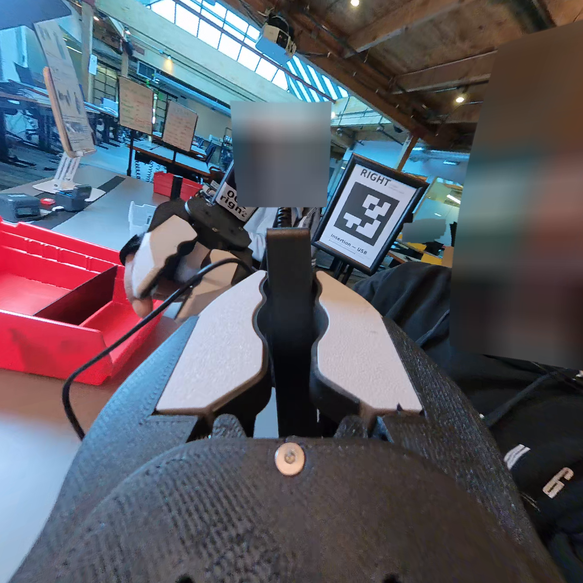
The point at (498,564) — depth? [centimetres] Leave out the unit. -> 3.8
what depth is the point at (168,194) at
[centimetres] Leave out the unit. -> 141.3
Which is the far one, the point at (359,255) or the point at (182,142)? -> point at (182,142)
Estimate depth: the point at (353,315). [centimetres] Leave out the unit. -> 9.5
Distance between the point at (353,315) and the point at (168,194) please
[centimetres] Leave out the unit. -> 161.5
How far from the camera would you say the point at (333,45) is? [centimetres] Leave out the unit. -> 434.8
